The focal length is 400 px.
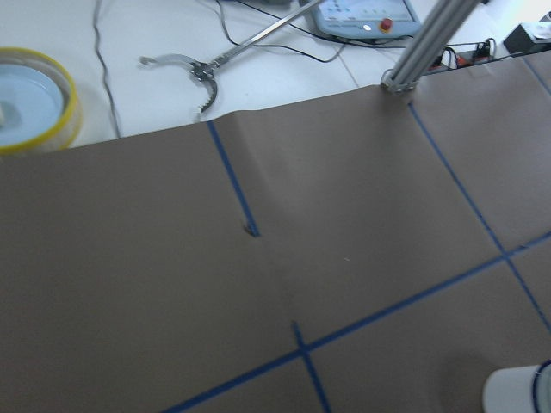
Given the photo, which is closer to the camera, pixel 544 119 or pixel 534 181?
pixel 534 181

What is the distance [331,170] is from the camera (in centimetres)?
66.5

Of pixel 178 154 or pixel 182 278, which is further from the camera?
pixel 178 154

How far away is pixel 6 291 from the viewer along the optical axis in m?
0.477

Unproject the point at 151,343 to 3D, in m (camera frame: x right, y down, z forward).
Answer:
(-0.151, 0.166, 0.489)

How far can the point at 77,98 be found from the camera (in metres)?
0.693

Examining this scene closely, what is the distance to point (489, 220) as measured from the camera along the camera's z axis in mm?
698

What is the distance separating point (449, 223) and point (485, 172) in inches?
6.04

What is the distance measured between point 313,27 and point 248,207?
0.602 m

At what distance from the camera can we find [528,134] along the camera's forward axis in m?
0.819

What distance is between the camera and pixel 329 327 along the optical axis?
547mm

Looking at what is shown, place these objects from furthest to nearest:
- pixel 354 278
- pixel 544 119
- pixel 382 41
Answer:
pixel 382 41
pixel 544 119
pixel 354 278

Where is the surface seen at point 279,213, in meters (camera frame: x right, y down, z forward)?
(0.006, 0.009, 0.607)

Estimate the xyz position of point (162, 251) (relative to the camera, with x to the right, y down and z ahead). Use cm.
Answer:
(-15.3, 5.9, 54.0)

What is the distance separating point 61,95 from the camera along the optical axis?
27.24 inches

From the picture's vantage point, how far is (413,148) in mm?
730

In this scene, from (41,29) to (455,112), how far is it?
0.839m

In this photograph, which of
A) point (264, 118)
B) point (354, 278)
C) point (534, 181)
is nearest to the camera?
point (354, 278)

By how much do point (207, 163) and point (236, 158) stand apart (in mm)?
48

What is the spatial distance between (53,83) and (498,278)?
0.819 m

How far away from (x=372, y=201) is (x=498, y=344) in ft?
0.935

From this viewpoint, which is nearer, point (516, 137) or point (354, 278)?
point (354, 278)

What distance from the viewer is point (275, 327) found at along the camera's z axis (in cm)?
53.0
